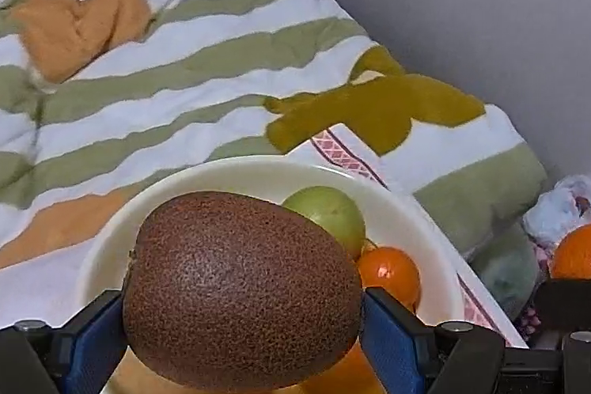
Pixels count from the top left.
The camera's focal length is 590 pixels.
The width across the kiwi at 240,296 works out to 5.7 cm.
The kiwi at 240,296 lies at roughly 12.9 cm from the camera.
